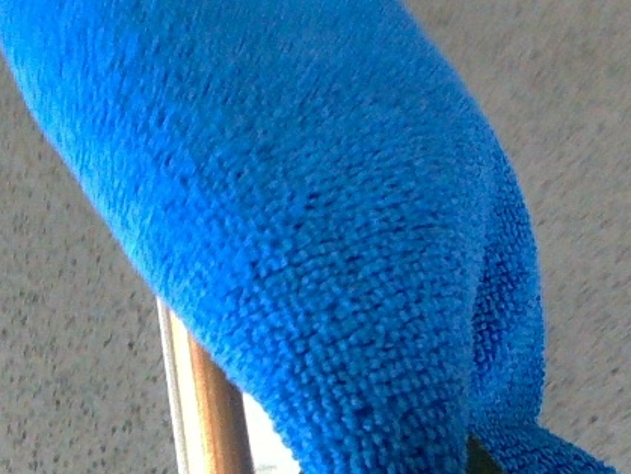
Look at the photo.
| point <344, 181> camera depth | 0.087 m |
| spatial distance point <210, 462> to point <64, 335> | 0.183 m |
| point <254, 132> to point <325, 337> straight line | 0.038 m |
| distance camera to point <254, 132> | 0.094 m |
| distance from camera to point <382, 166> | 0.092 m |
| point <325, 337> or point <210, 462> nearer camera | point <325, 337> |
